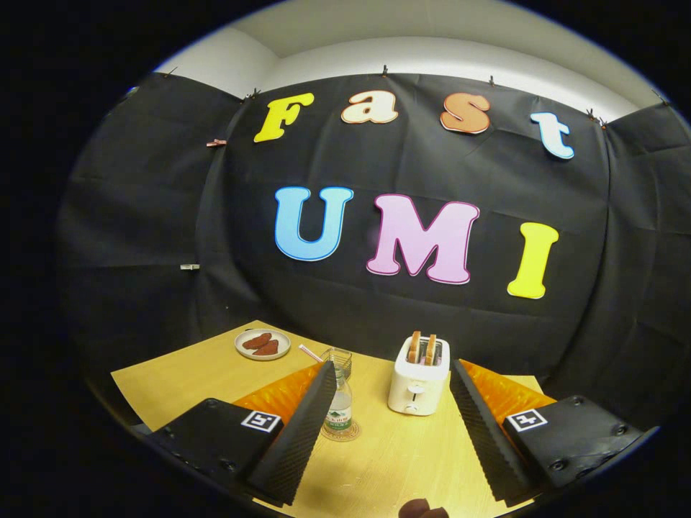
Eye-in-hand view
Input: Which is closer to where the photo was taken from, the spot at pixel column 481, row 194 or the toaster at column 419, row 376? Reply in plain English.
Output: The toaster at column 419, row 376 is nearer the lens.
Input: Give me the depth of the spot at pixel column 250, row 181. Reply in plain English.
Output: Somewhere near 996 mm.
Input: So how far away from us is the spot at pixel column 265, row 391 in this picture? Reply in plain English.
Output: 98 mm, roughly.
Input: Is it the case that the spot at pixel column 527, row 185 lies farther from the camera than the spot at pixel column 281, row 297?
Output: nope
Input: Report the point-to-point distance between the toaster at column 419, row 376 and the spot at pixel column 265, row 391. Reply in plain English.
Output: Approximately 409 mm.
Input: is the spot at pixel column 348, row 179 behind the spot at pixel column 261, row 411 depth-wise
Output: yep
